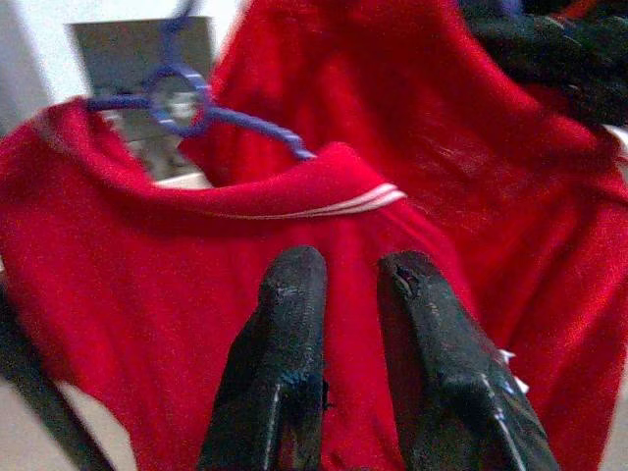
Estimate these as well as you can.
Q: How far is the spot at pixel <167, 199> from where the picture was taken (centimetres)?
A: The camera is 21.2 centimetres from the spot at pixel <167, 199>.
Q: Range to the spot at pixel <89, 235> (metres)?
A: It's 0.277 metres away.
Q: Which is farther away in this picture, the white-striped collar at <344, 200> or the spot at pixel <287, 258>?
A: That would be the white-striped collar at <344, 200>.
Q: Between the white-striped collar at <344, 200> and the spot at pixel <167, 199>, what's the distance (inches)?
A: Around 3.7 inches, point to point.
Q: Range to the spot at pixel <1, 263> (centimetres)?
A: Close to 28.6 centimetres.
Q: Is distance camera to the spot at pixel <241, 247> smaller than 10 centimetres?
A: No
